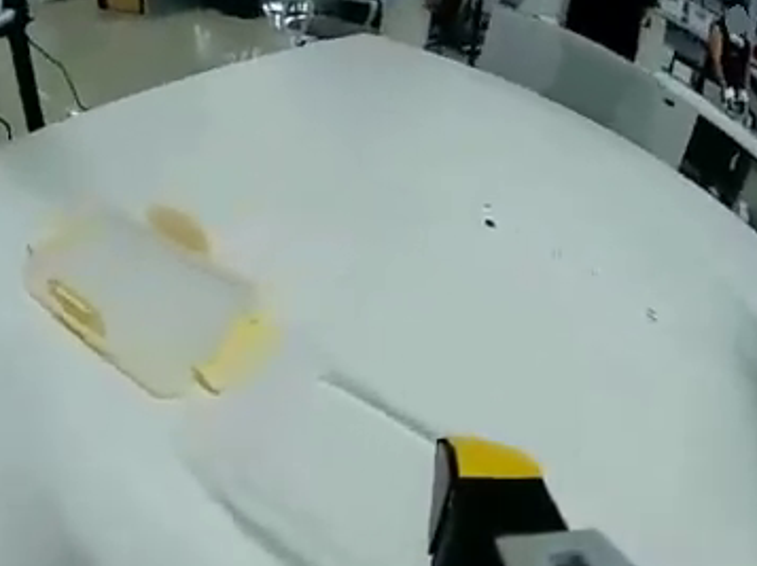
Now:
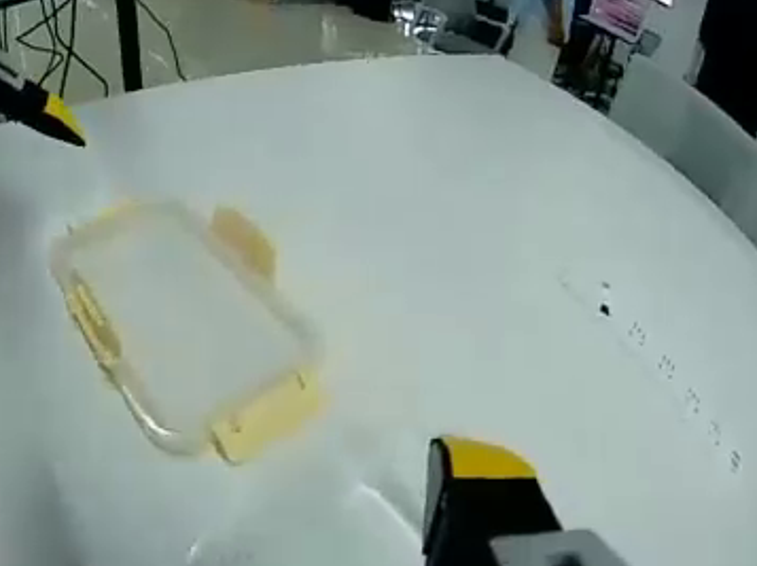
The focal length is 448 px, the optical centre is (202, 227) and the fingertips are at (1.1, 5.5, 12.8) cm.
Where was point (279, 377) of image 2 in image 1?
[236, 323]
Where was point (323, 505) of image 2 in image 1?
[295, 404]
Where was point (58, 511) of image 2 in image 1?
[65, 494]
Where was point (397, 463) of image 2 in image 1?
[349, 365]
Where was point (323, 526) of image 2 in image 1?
[299, 419]
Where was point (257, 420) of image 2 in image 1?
[227, 355]
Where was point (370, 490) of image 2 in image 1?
[328, 385]
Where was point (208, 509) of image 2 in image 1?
[202, 431]
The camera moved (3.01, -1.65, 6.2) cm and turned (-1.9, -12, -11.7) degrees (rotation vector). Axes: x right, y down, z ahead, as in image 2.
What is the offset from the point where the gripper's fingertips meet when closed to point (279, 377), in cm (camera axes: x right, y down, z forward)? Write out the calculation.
In image 1: (236, 323)
Lens distortion: too large to triangulate
Estimated depth ≈ 23.0 cm
Right of the camera ≈ 4.1 cm
Down from the camera ≈ 8.1 cm
Offset = (right, down, depth) - fingertips = (4.1, 8.1, 23.0) - (1.1, 5.5, 12.8) = (3.0, 2.6, 10.2) cm
Between the fingers? no
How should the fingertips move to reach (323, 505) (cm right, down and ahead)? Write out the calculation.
In image 1: (295, 404)
Lens distortion: too large to triangulate
Estimated depth ≈ 17.5 cm
Right of the camera ≈ 5.6 cm
Down from the camera ≈ 13.0 cm
Offset = (right, down, depth) - fingertips = (5.6, 13.0, 17.5) - (1.1, 5.5, 12.8) = (4.5, 7.5, 4.7) cm
Between the fingers? no
